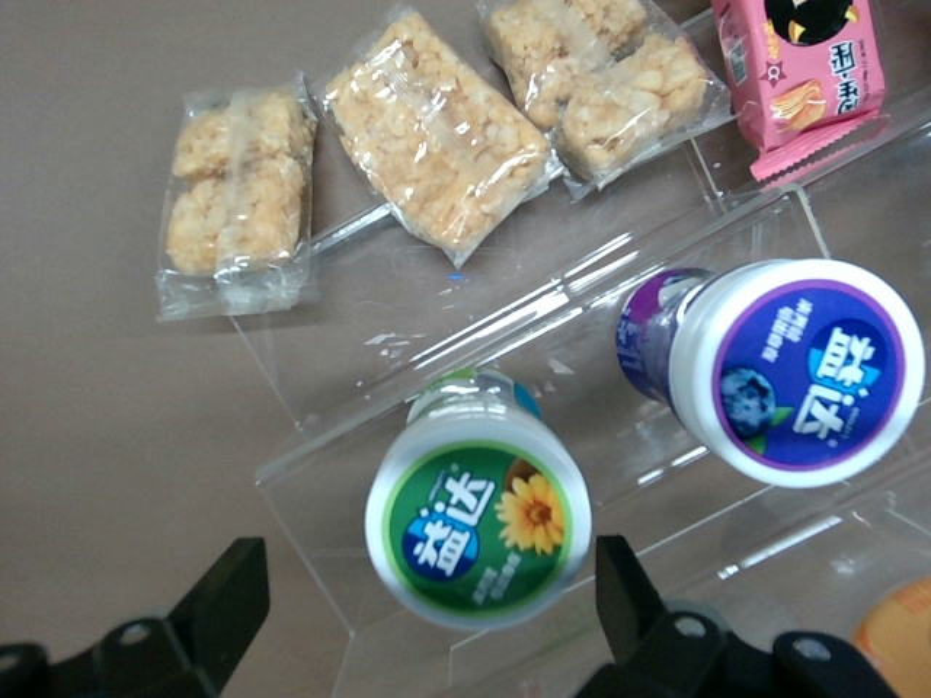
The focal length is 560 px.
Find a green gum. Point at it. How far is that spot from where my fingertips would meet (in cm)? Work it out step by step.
Where the fingertips would meet: at (436, 542), depth ≈ 15.5 cm
Green gum: at (479, 515), depth ≈ 13.3 cm
Forward = object depth - fingertip depth = 13.3 - 15.5 = -2.2 cm
Right of the fingertips ≈ 1.1 cm
Down from the fingertips ≈ -1.4 cm
Total distance = √(forward² + right² + down²) = √((-2.2)² + 1.1² + (-1.4)²) = 2.8 cm
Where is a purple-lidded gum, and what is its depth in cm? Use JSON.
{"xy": [794, 371], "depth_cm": 12.8}
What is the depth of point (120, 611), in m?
0.320
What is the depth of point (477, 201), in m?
0.242
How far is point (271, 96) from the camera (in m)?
0.268
